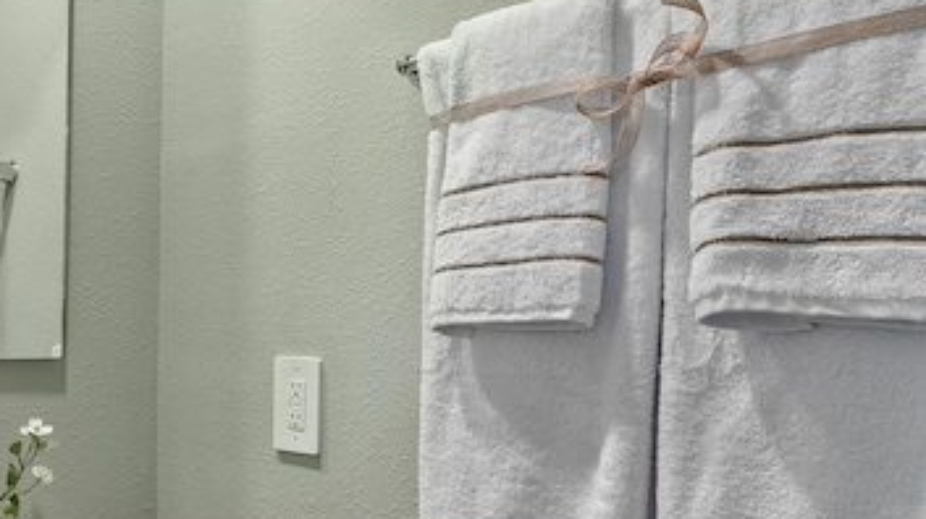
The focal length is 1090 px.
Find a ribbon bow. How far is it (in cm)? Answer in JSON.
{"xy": [644, 79], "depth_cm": 85.8}
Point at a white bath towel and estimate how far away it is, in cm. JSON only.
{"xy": [541, 480], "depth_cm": 91.5}
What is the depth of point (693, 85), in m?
0.840
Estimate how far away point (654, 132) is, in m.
0.873
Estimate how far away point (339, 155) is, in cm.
117.2
